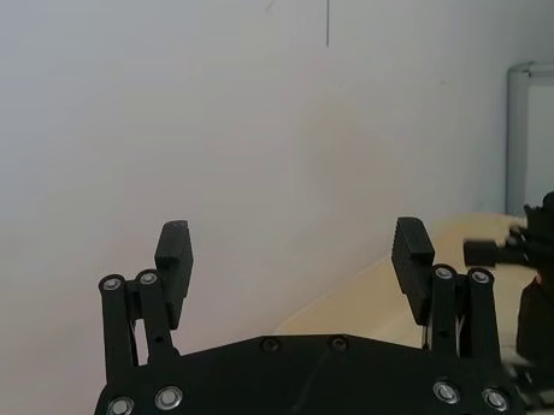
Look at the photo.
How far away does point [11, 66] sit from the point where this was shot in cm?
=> roughly 28.8 cm
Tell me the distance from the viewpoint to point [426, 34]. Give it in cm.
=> roughly 52.7 cm
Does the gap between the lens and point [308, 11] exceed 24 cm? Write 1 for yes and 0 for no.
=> 1
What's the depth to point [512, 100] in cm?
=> roughly 66.6 cm
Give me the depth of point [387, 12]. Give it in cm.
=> roughly 47.9 cm
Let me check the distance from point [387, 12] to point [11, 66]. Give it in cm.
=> roughly 35.5 cm
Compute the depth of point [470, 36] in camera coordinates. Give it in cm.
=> roughly 57.7 cm
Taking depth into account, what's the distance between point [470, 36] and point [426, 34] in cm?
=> roughly 8.7 cm
